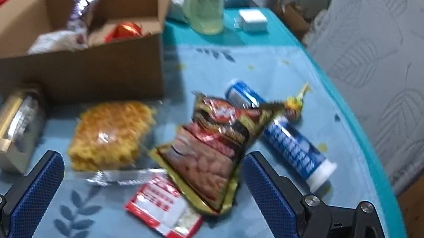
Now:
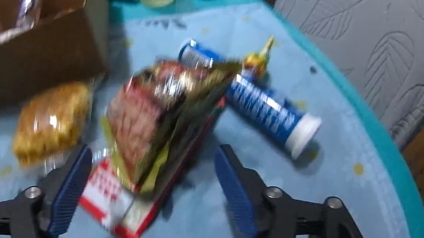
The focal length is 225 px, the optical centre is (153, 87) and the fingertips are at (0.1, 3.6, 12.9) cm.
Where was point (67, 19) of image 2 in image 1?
[136, 42]
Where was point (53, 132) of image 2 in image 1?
[115, 148]
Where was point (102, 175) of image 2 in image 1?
[154, 190]
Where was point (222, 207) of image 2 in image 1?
[258, 220]
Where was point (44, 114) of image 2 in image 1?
[108, 129]
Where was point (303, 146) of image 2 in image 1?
[320, 185]
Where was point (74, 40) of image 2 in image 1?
[138, 61]
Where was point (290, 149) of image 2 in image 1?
[309, 185]
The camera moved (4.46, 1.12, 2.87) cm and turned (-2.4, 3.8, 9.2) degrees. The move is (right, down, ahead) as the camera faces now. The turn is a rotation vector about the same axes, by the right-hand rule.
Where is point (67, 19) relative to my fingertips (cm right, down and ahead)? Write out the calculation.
In image 1: (136, 42)
Lens distortion: too large to triangulate
Depth by eye ≈ 18.5 cm
Right of the camera ≈ -7.7 cm
Down from the camera ≈ -6.1 cm
Offset = (right, down, depth) − fingertips = (-7.7, -6.1, 18.5) − (0.1, 3.6, 12.9) = (-7.8, -9.7, 5.6) cm
If I closed now, would that point be between the fingertips? no
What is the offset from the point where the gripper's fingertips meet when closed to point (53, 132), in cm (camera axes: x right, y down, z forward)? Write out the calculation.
In image 1: (115, 148)
Lens distortion: too large to triangulate
Depth by eye ≈ 15.3 cm
Right of the camera ≈ -7.4 cm
Down from the camera ≈ 3.4 cm
Offset = (right, down, depth) − fingertips = (-7.4, 3.4, 15.3) − (0.1, 3.6, 12.9) = (-7.5, -0.2, 2.4) cm
If I closed now, would that point be between the fingertips? no
